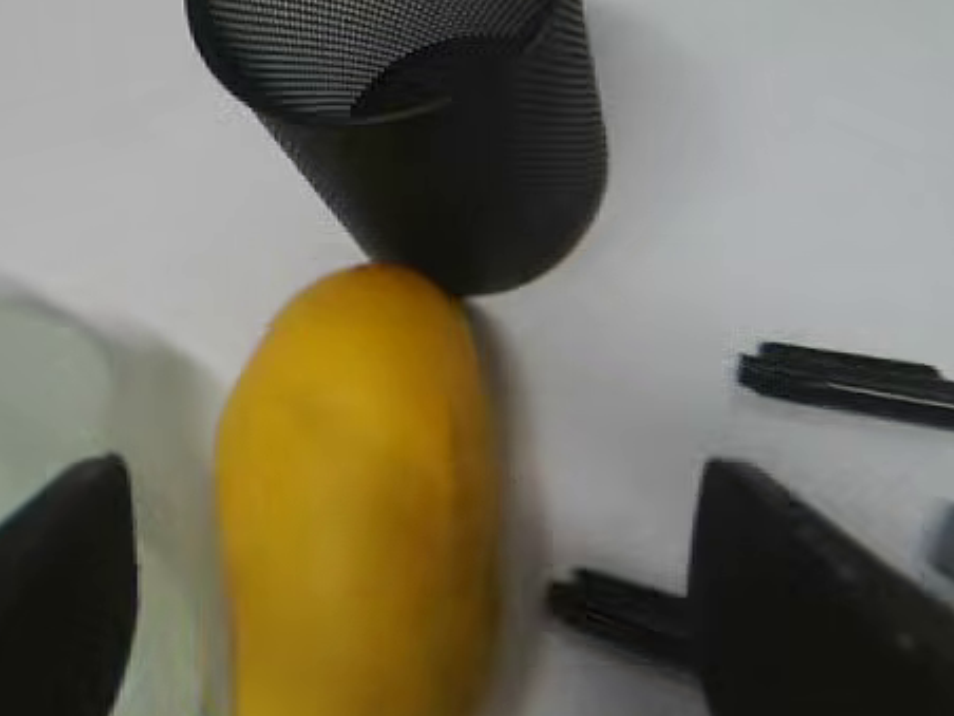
which closer to hand, the mango at pixel (353,526) or the pen holder at pixel (406,41): the mango
